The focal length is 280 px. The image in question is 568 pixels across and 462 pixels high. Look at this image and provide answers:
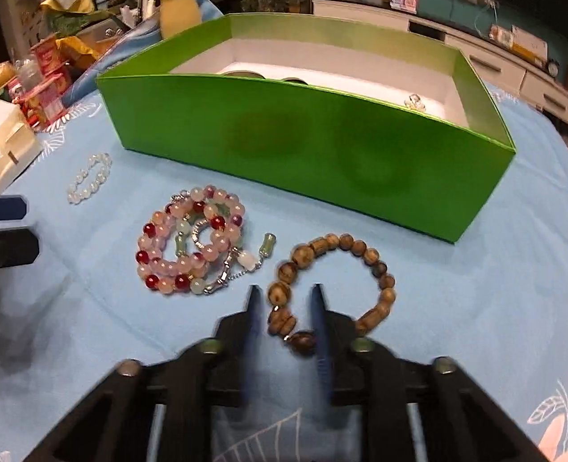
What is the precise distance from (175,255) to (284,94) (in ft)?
0.338

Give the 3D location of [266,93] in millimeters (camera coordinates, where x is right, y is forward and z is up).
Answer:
(-9, 121, 66)

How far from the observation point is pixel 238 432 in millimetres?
93

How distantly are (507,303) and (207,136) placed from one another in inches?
8.37

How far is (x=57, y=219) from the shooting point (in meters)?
0.164

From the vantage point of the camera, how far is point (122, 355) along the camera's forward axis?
11.1 centimetres

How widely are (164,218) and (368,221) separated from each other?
121 mm

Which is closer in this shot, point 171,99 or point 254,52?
point 171,99

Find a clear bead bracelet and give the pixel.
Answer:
[88,179]

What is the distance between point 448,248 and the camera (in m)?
0.145

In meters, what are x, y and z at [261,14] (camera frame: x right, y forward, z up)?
(-0.028, 0.249, 0.255)

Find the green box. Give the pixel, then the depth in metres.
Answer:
[300, 143], 0.138 metres

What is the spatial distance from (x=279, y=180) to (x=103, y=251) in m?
0.122

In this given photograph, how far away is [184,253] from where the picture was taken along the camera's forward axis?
0.141 metres

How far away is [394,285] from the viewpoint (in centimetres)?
13.3

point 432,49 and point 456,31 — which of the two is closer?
point 432,49

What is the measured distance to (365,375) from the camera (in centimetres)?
6.8

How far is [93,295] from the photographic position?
12.9 centimetres

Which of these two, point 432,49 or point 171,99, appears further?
point 432,49

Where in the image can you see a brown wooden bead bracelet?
[336,282]
